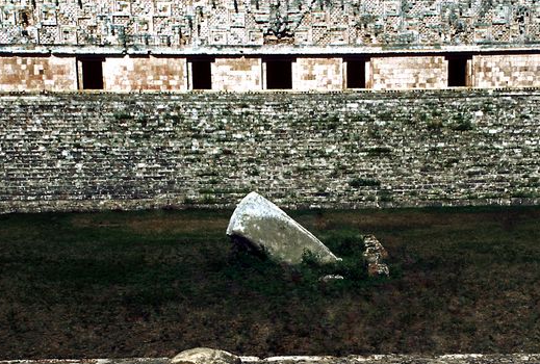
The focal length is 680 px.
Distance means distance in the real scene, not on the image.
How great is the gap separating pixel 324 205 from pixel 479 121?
742cm

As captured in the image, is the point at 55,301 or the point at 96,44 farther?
the point at 96,44

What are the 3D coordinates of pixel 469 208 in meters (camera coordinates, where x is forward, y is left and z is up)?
(16.35, -4.83, -0.64)

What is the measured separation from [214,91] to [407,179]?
10.1 metres

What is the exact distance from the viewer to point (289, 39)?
87.7ft

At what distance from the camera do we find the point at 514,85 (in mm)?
26768

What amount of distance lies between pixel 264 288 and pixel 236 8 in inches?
781

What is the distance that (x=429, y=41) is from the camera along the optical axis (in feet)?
87.5

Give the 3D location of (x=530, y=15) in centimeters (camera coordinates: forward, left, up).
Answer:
(2656, -1000, 638)

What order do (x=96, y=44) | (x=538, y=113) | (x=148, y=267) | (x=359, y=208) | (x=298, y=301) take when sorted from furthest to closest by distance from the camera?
1. (x=96, y=44)
2. (x=538, y=113)
3. (x=359, y=208)
4. (x=148, y=267)
5. (x=298, y=301)

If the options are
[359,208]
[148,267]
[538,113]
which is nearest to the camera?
[148,267]

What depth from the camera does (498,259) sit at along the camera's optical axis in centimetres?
1010

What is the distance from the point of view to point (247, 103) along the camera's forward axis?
23.2m

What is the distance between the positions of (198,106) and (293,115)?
3.18 m

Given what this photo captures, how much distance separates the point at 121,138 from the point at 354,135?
7044 mm

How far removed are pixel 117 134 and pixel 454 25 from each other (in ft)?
45.0

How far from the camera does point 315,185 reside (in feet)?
59.1

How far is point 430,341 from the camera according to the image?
6501 mm

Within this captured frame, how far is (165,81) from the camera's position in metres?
26.9

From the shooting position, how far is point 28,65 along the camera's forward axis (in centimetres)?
2660

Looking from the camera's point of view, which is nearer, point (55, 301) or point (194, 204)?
point (55, 301)

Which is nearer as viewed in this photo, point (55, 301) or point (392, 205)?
point (55, 301)

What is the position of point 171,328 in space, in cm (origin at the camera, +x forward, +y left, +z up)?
(713, 104, -154)
